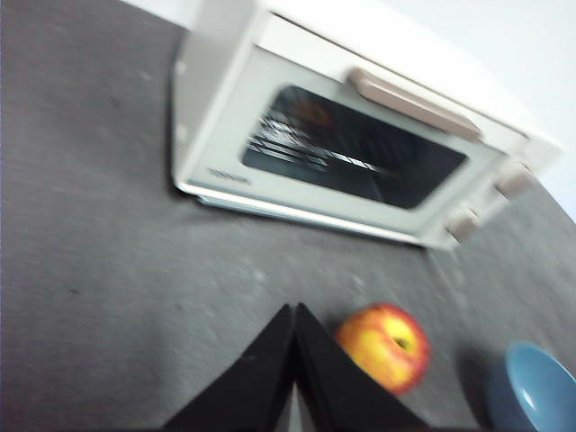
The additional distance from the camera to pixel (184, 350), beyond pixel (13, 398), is 6.9 centimetres.
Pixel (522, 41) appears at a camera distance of 79.3 centimetres.
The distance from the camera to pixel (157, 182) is 40.0 centimetres.
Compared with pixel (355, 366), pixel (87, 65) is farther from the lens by 38.9 centimetres.
